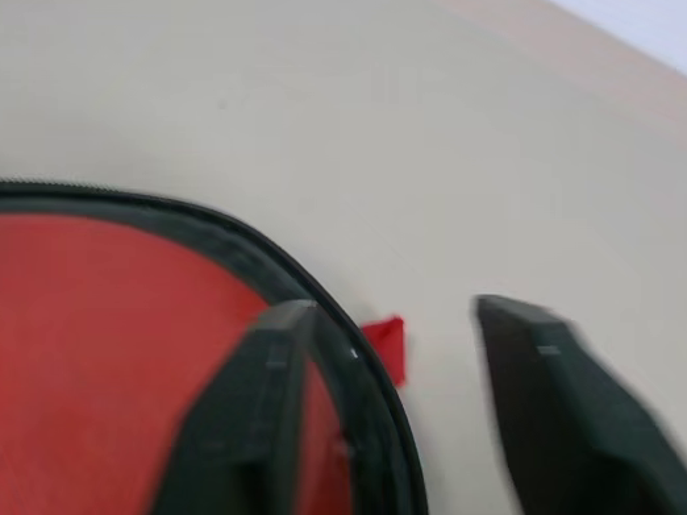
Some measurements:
[INFO] the surface at (8, 407) depth estimate: 4in
[INFO] camera range to the surface at (377, 470): 5in
[INFO] distance between the surface at (377, 470) and the surface at (101, 348): 3in
[INFO] range to the surface at (348, 399): 5in
